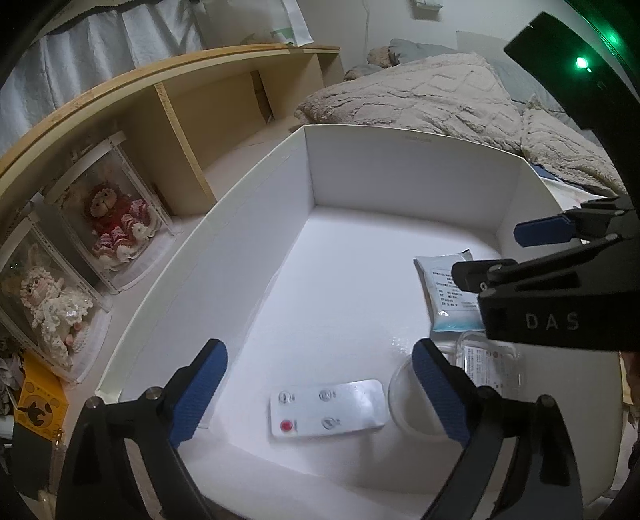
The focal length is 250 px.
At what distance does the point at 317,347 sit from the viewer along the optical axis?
199mm

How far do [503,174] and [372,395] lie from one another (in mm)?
264

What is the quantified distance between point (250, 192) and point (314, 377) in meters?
0.15

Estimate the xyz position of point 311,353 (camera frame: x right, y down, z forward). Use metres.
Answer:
(-0.005, 0.064, 0.195)

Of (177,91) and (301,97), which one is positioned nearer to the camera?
(177,91)

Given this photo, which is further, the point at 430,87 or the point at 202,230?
the point at 430,87

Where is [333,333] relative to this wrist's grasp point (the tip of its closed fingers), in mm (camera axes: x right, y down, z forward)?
(14, 15, 75)

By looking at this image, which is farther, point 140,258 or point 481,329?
point 140,258

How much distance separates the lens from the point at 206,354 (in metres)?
0.09

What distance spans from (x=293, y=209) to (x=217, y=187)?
0.988 ft

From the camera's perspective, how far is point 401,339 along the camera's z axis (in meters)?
0.19

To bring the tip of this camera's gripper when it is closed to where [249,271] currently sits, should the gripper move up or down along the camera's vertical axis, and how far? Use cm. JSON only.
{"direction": "up", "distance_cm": 3.7}

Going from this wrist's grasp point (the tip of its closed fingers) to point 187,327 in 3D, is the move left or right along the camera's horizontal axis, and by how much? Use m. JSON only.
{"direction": "left", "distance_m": 0.081}

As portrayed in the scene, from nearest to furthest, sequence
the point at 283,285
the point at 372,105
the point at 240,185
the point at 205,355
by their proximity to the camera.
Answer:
the point at 205,355 < the point at 240,185 < the point at 283,285 < the point at 372,105

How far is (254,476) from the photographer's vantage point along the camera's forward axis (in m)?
0.13

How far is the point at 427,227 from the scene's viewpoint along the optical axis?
0.28m

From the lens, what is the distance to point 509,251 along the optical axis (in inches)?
8.66

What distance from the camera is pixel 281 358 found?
0.639 feet

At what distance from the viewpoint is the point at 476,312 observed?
0.621 feet

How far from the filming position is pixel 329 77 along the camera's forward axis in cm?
89.4

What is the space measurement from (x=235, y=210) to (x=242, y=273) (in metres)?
0.05

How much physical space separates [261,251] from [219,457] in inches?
7.12

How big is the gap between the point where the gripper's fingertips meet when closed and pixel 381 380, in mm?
81

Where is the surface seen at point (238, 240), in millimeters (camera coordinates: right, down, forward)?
(-60, -26, 178)

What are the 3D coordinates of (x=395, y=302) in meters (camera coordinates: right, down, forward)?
(0.071, 0.025, 0.217)

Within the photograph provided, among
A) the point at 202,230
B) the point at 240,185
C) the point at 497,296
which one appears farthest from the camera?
the point at 240,185

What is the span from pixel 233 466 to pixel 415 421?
0.14 m
